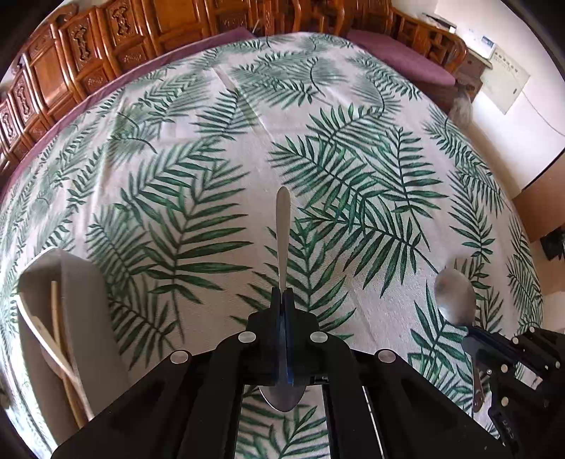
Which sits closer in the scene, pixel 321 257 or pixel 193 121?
pixel 321 257

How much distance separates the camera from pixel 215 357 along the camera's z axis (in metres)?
0.066

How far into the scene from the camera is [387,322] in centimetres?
13.5

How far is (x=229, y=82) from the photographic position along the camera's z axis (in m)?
0.238

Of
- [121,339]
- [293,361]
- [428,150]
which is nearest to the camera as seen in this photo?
[293,361]

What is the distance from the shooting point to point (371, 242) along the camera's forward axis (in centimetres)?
15.6

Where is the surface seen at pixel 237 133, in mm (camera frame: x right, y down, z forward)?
(-45, -108, 197)

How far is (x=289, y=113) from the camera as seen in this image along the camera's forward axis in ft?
0.684

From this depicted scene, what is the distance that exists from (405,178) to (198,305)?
0.211 metres

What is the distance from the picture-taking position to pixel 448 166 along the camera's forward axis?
18.9 cm

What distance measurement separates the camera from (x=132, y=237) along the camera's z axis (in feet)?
0.519

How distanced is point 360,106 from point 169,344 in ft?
1.022

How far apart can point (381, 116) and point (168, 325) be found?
0.305 meters

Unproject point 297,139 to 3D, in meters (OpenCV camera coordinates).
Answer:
(0.015, -0.097, 0.193)

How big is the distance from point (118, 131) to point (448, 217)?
1.371 ft

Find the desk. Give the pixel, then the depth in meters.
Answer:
[353, 219], 0.163 meters

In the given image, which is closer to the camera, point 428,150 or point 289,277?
point 289,277

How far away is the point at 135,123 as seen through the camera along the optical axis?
0.217m
